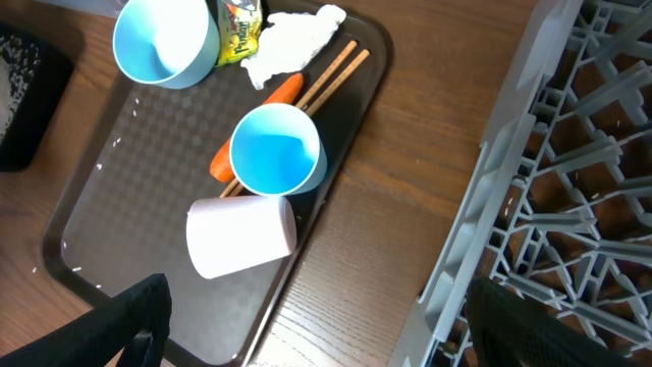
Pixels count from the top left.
Which half of the photo could be discarded by mistake without losing the part of the brown serving tray at (141, 177), left or right? Answer in JSON.
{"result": "right"}
If a tag for the gripper must sit beside it facing away from the carrot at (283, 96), should it go on the gripper's right or left side? Answer in JSON.
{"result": "right"}
Which of the gripper's sides, right or left, faces the cup from the wrist camera's view? Answer in JSON.
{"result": "left"}
